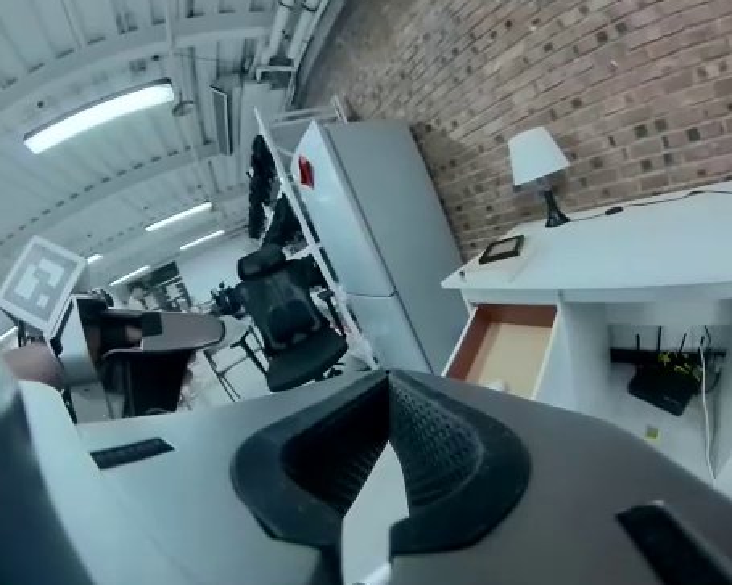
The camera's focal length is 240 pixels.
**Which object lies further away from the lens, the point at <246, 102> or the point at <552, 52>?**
point at <246, 102>

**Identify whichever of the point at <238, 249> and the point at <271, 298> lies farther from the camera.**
point at <238, 249>

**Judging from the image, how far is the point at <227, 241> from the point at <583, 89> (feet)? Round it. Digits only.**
17

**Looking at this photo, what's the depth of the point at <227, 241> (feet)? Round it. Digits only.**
14

